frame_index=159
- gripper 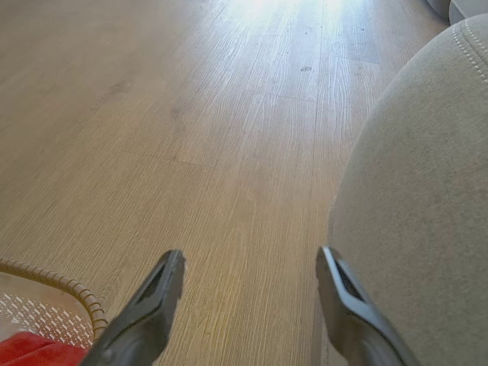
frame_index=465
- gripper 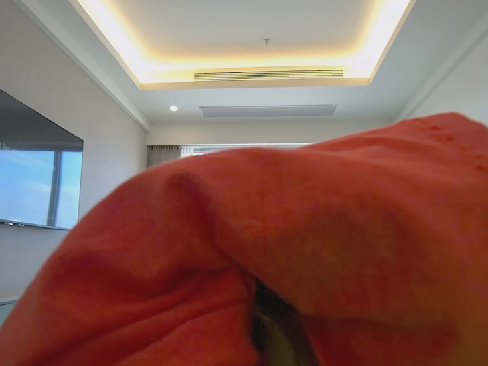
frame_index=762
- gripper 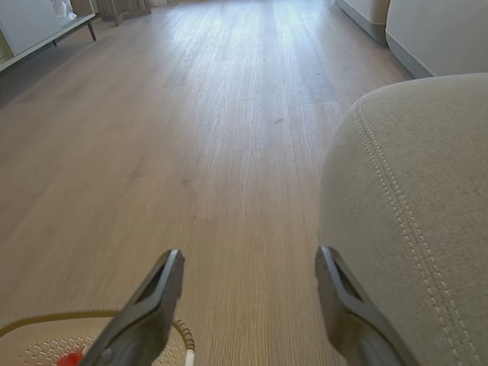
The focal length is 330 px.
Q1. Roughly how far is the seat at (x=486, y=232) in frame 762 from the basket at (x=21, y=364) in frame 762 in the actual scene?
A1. I'd say 52.7 centimeters.

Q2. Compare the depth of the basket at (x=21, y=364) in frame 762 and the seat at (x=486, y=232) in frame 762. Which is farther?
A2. I think the basket.

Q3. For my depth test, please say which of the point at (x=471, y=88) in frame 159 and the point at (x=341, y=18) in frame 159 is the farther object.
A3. The point at (x=341, y=18) in frame 159 is the more distant one.

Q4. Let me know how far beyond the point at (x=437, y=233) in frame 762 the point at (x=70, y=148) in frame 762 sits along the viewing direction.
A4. Just about 90.7 centimeters.

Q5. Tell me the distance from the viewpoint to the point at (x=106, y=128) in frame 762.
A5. About 120.8 centimeters.

